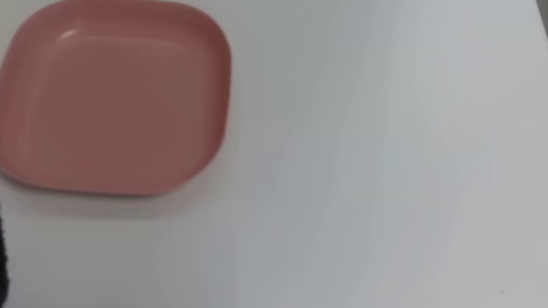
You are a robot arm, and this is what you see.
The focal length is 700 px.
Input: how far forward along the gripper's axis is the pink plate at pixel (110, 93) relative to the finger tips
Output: About 0.292m.
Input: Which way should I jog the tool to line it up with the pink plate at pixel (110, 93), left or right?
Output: Left.
